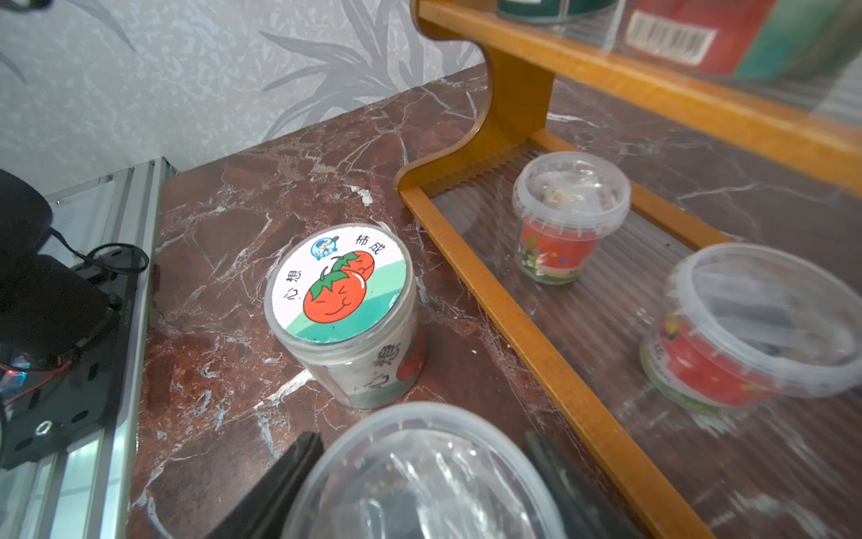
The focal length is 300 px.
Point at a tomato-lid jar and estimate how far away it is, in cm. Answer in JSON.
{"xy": [342, 300], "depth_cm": 15.9}
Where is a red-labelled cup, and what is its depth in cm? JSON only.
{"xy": [573, 192], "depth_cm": 19.8}
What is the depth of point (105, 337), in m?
0.259
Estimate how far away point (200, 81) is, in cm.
44.8
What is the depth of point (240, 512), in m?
0.063
